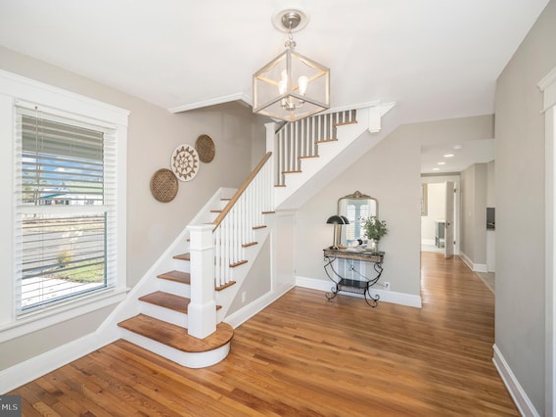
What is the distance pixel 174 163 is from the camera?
10.6 ft

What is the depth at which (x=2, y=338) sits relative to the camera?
1.87 metres

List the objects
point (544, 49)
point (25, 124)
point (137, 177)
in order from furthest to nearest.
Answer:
point (137, 177) > point (25, 124) > point (544, 49)

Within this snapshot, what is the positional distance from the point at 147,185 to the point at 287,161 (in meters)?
1.91

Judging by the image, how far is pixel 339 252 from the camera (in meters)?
3.99

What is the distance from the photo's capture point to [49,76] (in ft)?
6.90

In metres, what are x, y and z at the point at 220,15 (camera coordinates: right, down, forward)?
(-0.35, -1.17, 1.55)

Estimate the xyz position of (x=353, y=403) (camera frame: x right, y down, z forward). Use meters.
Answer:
(0.54, 1.41, 1.90)

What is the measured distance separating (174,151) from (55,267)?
1.74 meters

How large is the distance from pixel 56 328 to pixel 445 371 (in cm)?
341

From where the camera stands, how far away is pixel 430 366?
2.37 meters

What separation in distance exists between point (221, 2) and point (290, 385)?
2.68m

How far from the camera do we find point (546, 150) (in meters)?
1.59

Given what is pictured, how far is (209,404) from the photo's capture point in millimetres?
1841

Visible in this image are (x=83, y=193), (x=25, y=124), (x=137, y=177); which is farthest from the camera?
(x=137, y=177)

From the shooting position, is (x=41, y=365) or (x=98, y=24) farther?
(x=41, y=365)

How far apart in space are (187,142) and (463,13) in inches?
117

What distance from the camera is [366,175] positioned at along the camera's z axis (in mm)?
4080

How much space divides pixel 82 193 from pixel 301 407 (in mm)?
2595

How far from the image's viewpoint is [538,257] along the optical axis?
169cm

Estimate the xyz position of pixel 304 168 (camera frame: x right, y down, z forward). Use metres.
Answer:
(0.36, -0.54, 3.55)

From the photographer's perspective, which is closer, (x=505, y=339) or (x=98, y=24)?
(x=98, y=24)

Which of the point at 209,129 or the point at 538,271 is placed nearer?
the point at 538,271
